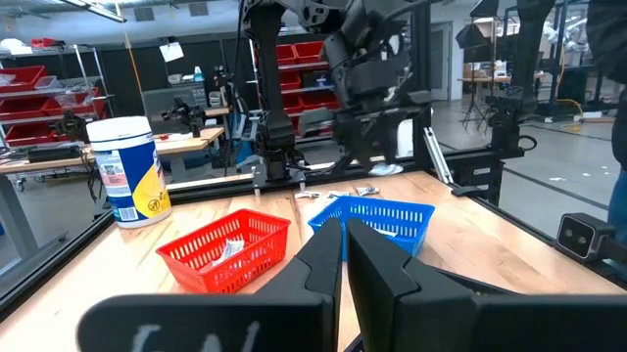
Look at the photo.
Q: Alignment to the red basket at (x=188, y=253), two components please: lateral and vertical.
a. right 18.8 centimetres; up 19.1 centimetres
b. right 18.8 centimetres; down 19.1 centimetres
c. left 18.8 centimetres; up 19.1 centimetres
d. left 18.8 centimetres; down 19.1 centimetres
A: d
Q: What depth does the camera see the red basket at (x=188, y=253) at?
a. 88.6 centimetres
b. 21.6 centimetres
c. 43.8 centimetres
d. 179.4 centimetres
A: c
